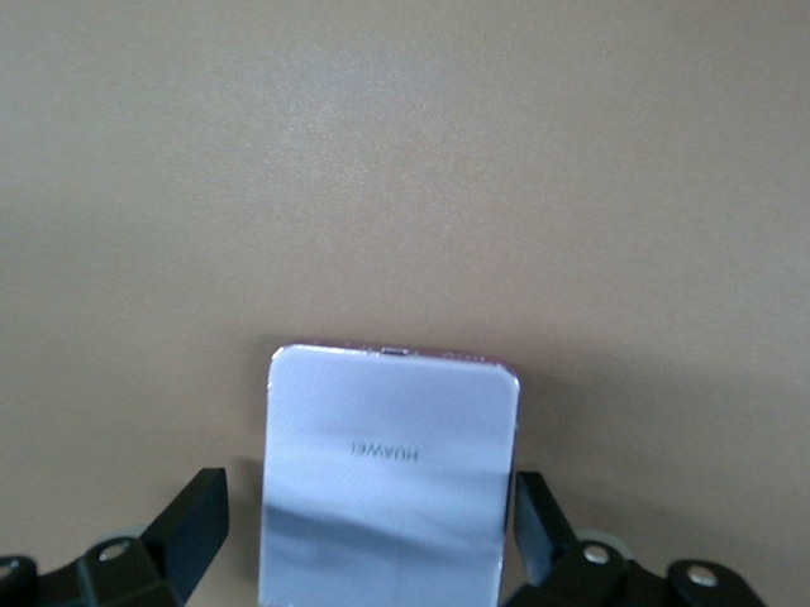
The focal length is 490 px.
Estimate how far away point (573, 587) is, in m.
0.10
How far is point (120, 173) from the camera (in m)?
0.16
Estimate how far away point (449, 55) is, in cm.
15.0
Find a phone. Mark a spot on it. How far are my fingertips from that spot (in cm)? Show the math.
Where the fingertips would meet: pixel (376, 483), depth ≈ 16.4 cm
Phone: pixel (392, 439), depth ≈ 14.0 cm
Forward = object depth - fingertip depth = 14.0 - 16.4 = -2.4 cm
Right of the fingertips ≈ 0.6 cm
Down from the fingertips ≈ -2.1 cm
Straight-line distance = sqrt(forward^2 + right^2 + down^2) = sqrt((-2.4)^2 + 0.6^2 + (-2.1)^2) = 3.2 cm
